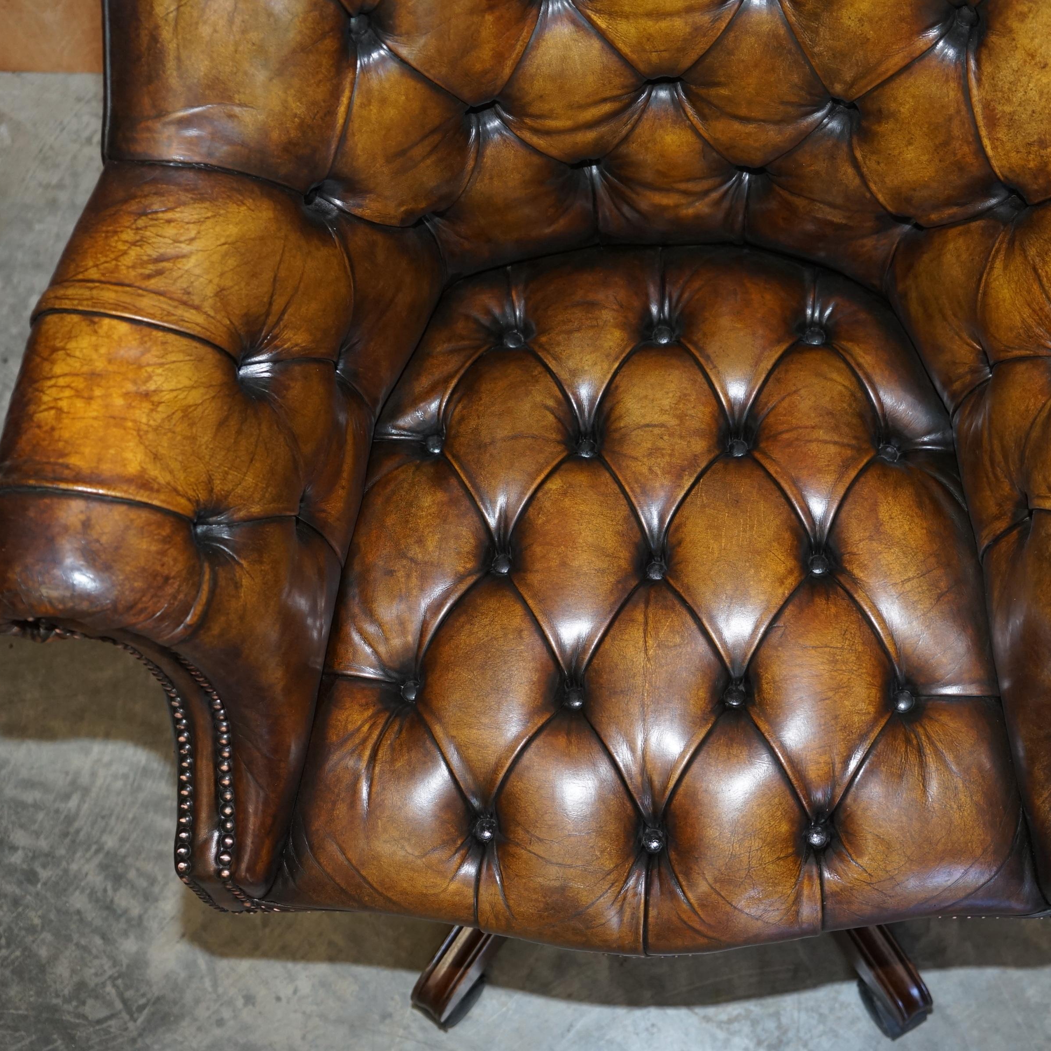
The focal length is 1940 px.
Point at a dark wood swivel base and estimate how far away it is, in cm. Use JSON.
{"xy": [859, 948], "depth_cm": 170.4}
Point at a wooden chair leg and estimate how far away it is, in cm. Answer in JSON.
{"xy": [885, 980], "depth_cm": 169.9}
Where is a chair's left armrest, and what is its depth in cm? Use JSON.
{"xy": [202, 471], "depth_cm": 127.1}
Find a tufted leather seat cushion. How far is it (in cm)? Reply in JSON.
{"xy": [665, 621], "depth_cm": 141.3}
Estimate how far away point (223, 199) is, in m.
1.316
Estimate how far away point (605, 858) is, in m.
1.378
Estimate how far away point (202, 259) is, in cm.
129.9
